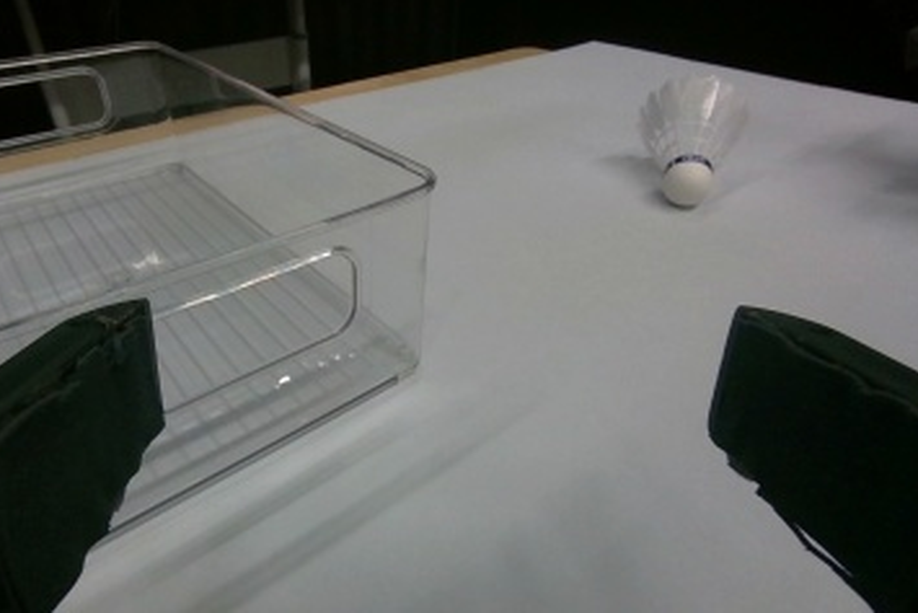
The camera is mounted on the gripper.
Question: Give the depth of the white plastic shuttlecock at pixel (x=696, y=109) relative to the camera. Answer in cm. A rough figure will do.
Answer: Estimated at 33 cm.

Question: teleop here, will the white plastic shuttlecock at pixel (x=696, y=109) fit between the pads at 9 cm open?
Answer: Yep

